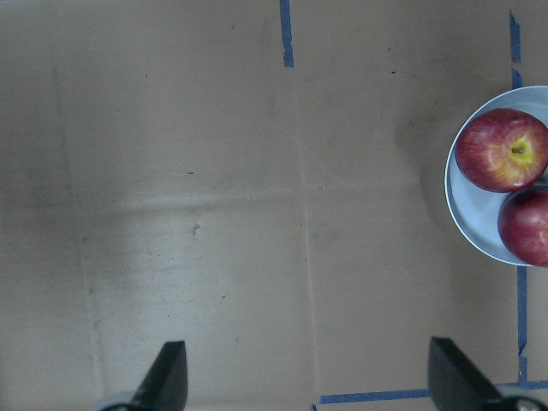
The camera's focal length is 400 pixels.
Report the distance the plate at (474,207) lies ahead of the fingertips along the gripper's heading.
Around 0.260 meters forward.
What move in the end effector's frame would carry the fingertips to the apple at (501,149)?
Go 0.186 meters right, 0.086 meters up and 0.201 meters forward.
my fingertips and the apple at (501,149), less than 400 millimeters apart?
Yes.
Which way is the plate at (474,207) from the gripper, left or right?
Right.
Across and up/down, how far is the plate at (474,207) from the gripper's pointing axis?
The sideways and vertical offset from the gripper's axis to the plate at (474,207) is 0.195 meters right and 0.027 meters up.
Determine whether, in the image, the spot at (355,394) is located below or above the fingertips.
In the image, the spot at (355,394) is below the fingertips.
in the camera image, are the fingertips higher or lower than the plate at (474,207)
In the camera image, the fingertips appear lower than the plate at (474,207).
